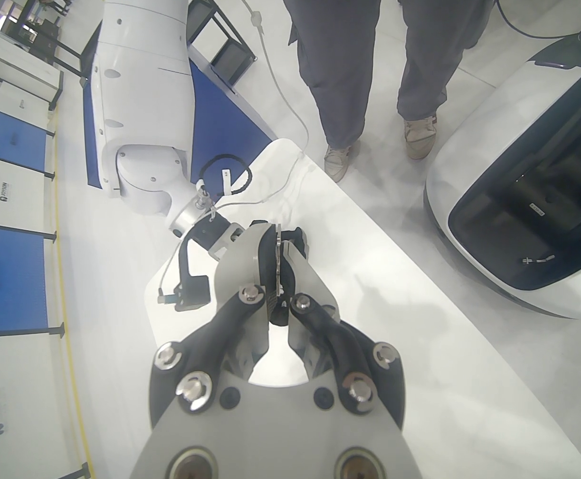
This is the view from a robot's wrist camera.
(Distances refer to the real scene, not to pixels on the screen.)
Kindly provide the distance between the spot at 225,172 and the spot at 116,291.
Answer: 2.241 m
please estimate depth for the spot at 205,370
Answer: 0.061 m
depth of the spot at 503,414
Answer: 0.253 m
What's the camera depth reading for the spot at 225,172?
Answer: 0.317 m
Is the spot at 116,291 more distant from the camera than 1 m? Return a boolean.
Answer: true
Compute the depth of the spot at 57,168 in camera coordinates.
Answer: 3.510 m
